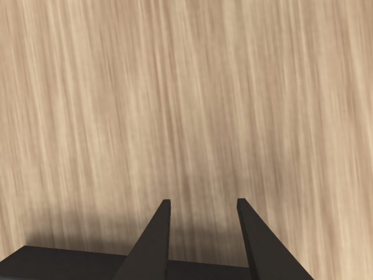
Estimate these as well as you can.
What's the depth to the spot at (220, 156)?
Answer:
0.189 meters
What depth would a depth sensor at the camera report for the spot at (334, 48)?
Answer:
0.182 meters
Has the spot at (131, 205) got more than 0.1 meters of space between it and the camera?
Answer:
yes
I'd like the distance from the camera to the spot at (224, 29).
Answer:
0.185 meters
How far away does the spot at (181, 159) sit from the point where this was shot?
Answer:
0.190 meters
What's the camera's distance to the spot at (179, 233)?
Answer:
0.193 meters
